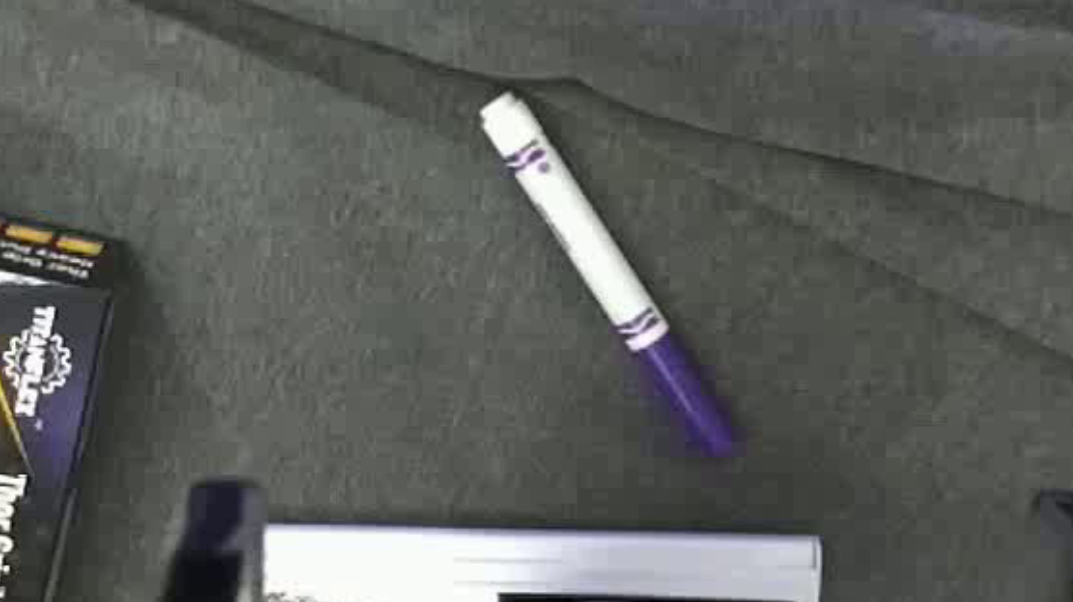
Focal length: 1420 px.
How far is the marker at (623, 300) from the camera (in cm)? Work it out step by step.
Physical size ≈ 13.7 cm
Edge pixels: (494, 101), (724, 454)
Apparent size = √((724 − 494)² + (454 − 101)²) = 421 px
Depth = focal length × physical size ÷ apparent size = 1420 × 13.7 ÷ 421 = 46.2 cm
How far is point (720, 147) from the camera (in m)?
0.44
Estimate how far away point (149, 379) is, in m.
0.50
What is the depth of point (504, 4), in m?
0.42
